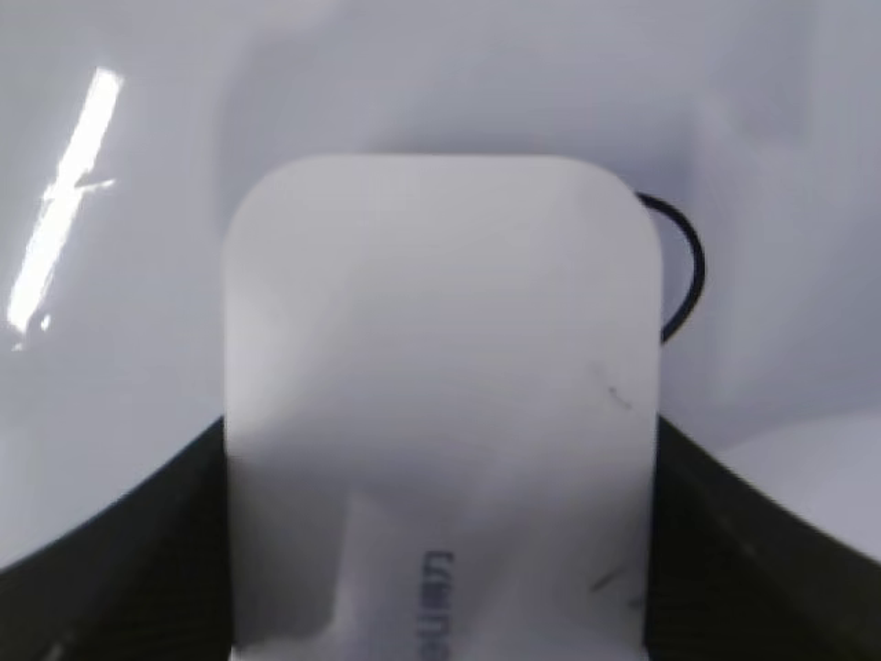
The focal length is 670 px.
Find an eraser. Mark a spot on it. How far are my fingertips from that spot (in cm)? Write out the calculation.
Where the fingertips would meet: pixel (436, 446), depth: about 12.1 cm
Eraser: pixel (441, 358), depth: about 9.6 cm
Forward = object depth - fingertip depth = 9.6 - 12.1 = -2.5 cm
Right of the fingertips: about 0.1 cm
Down from the fingertips: about -1.8 cm
Straight-line distance = sqrt(forward^2 + right^2 + down^2) = sqrt((-2.5)^2 + 0.1^2 + (-1.8)^2) = 3.1 cm
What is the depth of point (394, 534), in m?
0.098
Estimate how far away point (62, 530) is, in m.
0.149
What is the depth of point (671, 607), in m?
0.094
